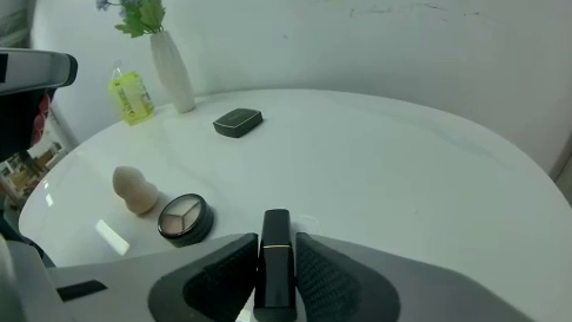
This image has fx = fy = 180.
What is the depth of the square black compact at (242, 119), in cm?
29.6
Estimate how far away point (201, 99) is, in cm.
52.5
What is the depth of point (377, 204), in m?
0.139
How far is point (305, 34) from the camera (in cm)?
37.7
